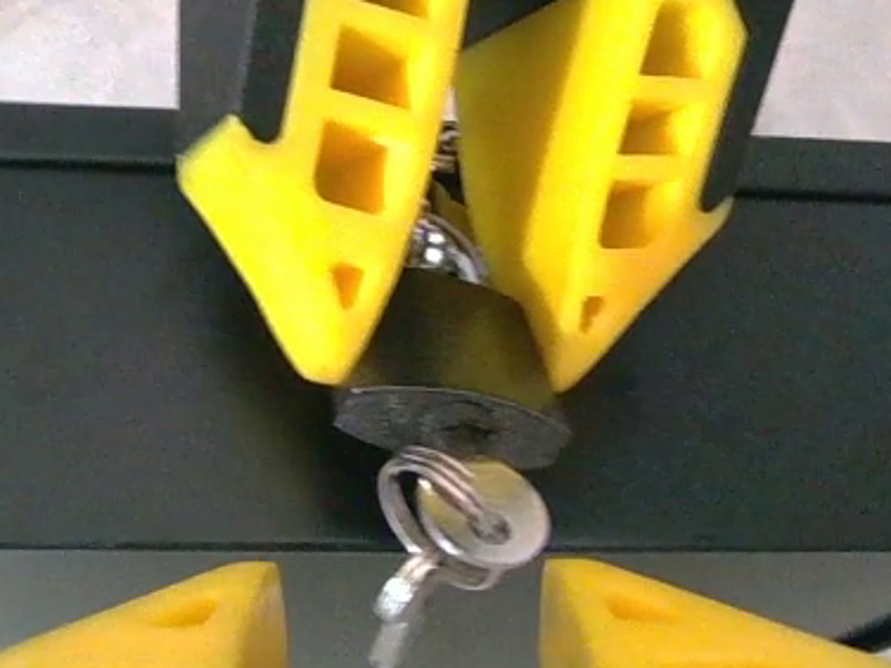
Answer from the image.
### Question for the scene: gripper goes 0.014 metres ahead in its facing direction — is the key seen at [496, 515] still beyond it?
yes

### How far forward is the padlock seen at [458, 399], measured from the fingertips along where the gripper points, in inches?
1.2 inches

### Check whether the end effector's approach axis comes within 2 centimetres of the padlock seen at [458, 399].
yes

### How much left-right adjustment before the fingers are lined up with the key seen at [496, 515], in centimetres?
right 1.1 centimetres

